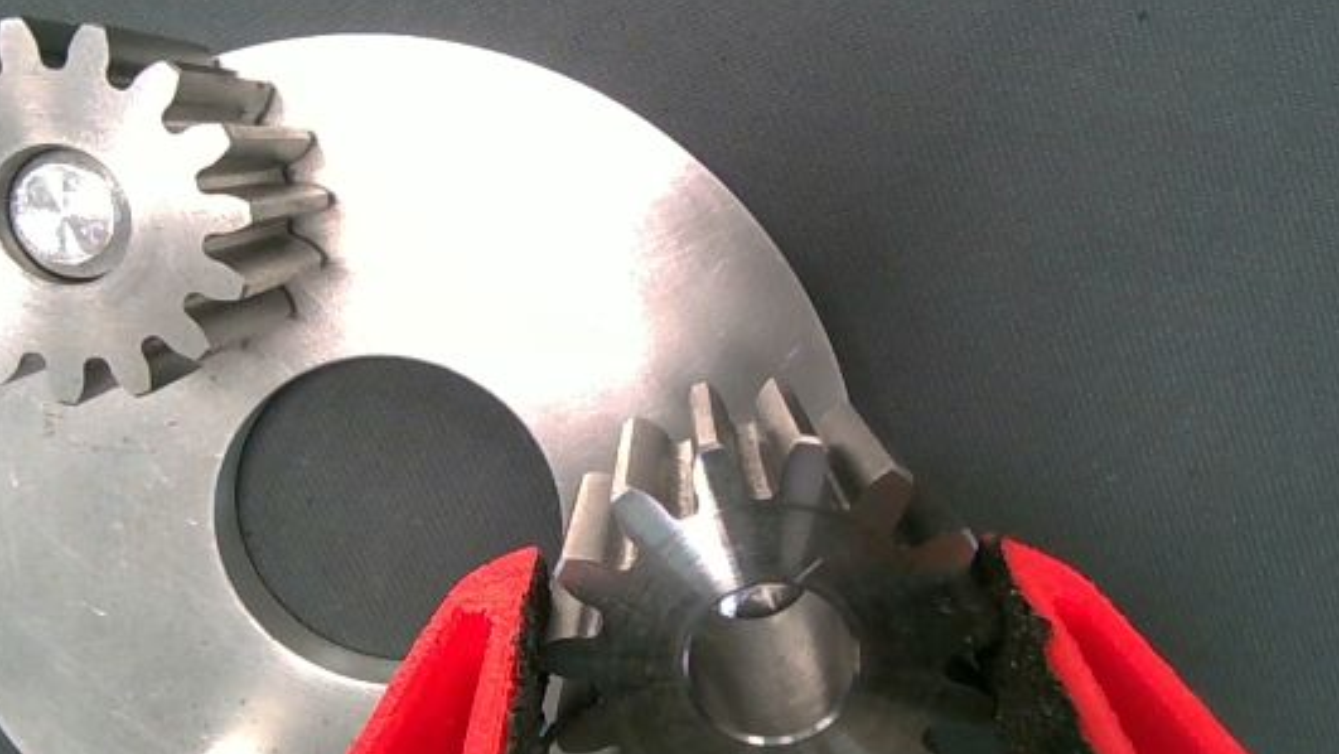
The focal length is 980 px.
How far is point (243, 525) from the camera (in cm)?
14.6
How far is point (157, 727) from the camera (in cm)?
14.5
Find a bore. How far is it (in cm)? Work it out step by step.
Pixel: (64, 215)
Opposite edges: (45, 269), (82, 157)
Size in the image = √((82 − 45)² + (269 − 157)²) = 118 px
Physical size ≈ 1.3 cm
Depth = focal length × physical size / size in the image = 980 × 1.3 / 118 = 10.8 cm
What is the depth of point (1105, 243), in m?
0.140
